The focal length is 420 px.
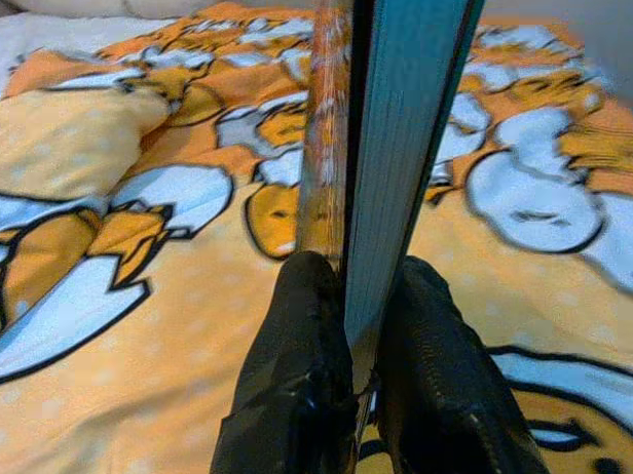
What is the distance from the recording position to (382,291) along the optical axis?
71mm

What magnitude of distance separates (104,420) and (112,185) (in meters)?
0.21

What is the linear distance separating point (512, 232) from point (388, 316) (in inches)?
10.96

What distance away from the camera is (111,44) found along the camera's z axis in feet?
3.18

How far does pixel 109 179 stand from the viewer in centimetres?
35.4

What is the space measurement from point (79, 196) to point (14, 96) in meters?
0.19

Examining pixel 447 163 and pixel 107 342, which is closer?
pixel 107 342

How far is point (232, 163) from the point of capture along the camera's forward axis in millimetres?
423

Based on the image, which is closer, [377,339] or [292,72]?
[377,339]

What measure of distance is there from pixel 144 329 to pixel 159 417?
63mm

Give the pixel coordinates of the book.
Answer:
(404, 135)

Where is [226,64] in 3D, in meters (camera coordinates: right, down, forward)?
(-0.155, -0.299, 0.724)

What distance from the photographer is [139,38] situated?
0.94m

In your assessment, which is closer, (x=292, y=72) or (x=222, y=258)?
(x=222, y=258)

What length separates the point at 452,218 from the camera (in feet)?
1.10

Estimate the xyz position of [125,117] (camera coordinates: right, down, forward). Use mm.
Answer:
(-177, -111, 391)

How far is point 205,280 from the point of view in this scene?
28.9 centimetres

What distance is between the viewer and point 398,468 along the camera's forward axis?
6.7cm
